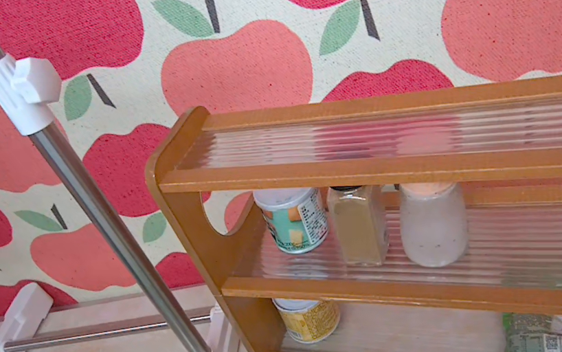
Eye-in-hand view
Q1. need distance the spot at pixel column 378, row 156 to the spot at pixel column 176, row 159
(Unit: centimeters) Leave out the unit.
A1. 18.9

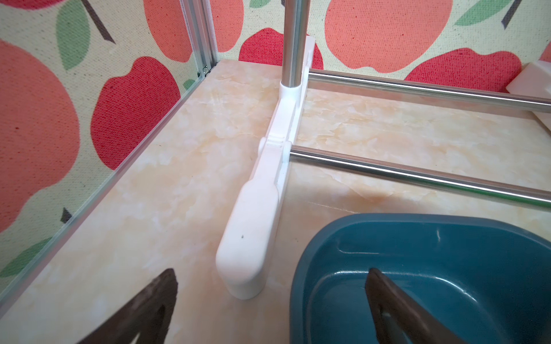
Q2. need distance the spot at pixel column 335, row 329 to the spot at pixel column 490, row 187
(Unit: centimeters) Leave out the unit.
A2. 17.1

